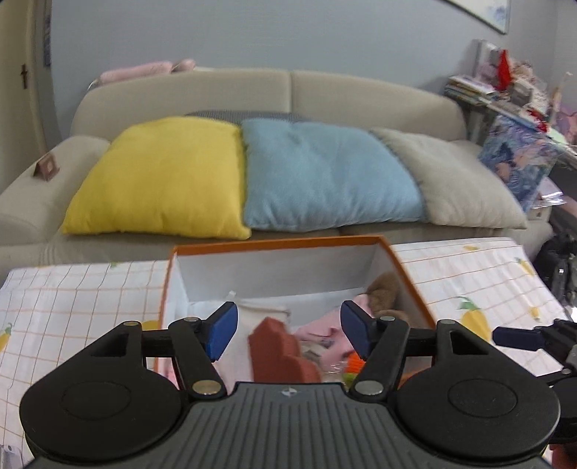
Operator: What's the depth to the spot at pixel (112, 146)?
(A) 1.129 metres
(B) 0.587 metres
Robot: B
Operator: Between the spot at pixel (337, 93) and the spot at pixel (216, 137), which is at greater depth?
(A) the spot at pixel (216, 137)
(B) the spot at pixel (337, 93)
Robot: B
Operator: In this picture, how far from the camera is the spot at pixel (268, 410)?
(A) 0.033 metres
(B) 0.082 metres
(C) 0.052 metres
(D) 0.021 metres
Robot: C
